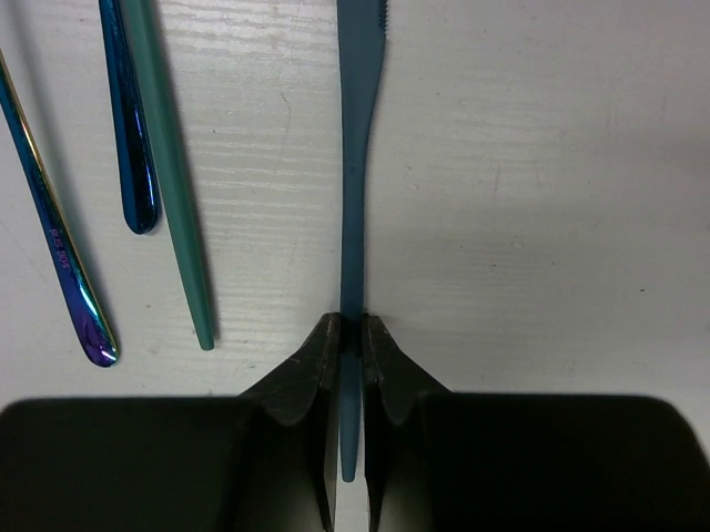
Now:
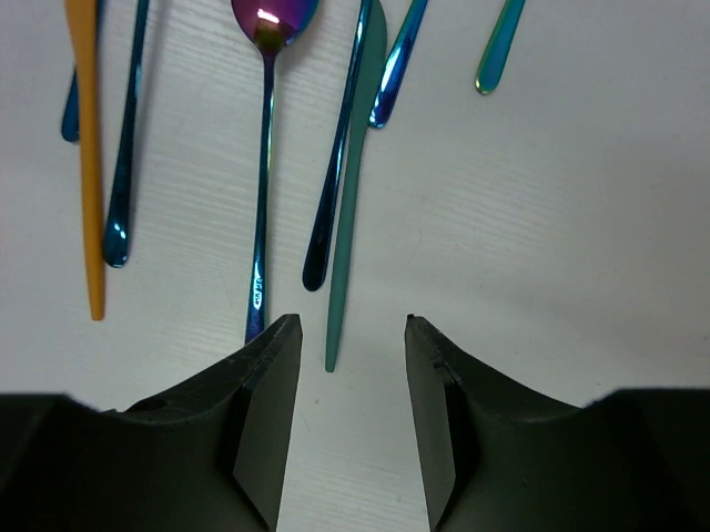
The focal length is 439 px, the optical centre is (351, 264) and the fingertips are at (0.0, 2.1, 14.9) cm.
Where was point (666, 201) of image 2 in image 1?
out of view
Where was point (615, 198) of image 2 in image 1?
out of view
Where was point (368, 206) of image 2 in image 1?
[186, 75]
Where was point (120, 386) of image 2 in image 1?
out of view
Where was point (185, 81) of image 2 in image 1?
out of view
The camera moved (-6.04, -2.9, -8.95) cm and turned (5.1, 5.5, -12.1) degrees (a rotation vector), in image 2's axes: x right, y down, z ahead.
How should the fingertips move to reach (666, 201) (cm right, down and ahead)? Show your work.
Same point in image 1: out of view, so can't triangulate
Estimated depth ≈ 22.0 cm
Right of the camera ≈ 16.0 cm
Down from the camera ≈ -3.2 cm
From the fingertips = (right, down, depth) - fingertips = (16.0, -3.2, 22.0) - (0.0, 2.1, 14.9) = (16.0, -5.3, 7.1) cm
Between the fingers? no
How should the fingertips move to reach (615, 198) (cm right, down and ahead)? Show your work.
Same point in image 1: out of view, so can't triangulate
Estimated depth ≈ 21.9 cm
Right of the camera = (x - centre x) * depth / focal length = (615 - 351) * 21.9 / 439 = 13.2 cm
Down from the camera = (y - centre y) * depth / focal length = (198 - 264) * 21.9 / 439 = -3.3 cm
From the fingertips = (right, down, depth) - fingertips = (13.2, -3.3, 21.9) - (0.0, 2.1, 14.9) = (13.2, -5.4, 7.0) cm
Between the fingers? no
